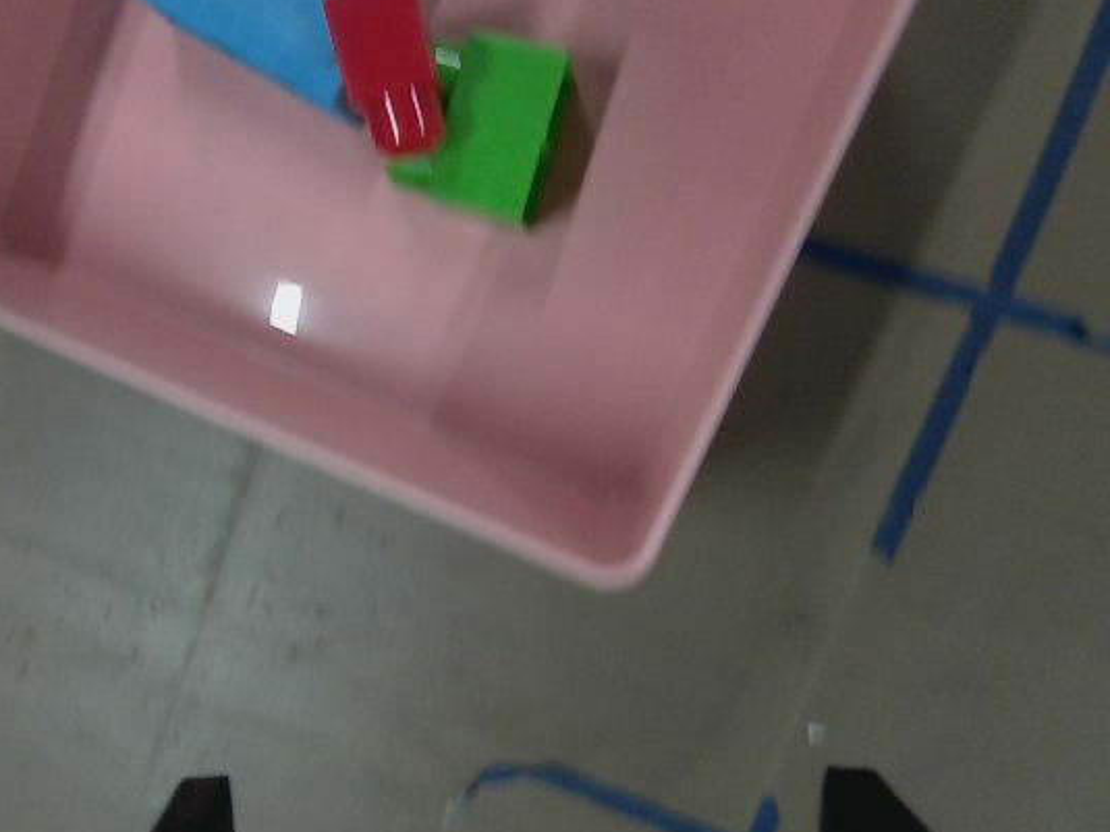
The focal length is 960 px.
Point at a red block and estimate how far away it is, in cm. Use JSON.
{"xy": [378, 32], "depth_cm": 33.5}
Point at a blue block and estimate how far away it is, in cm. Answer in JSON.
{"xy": [250, 3], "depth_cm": 36.2}
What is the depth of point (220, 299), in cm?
40.8
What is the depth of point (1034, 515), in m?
0.355
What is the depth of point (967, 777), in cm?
36.8
